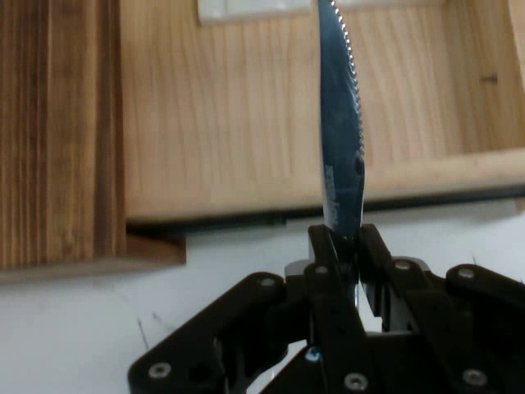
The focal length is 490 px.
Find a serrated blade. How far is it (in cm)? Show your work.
Position in the image: (341, 144)
Opposite edges: (321, 119), (359, 117)
Apparent size = sqrt((359 - 321)^2 + (119 - 117)^2) = 38 px
Physical size: about 1.4 cm
Depth = focal length * physical size / apparent size = 490 * 1.4 / 38 = 18.1 cm
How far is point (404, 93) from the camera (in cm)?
42.5
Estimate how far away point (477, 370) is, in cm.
9.3
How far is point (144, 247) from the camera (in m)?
0.371
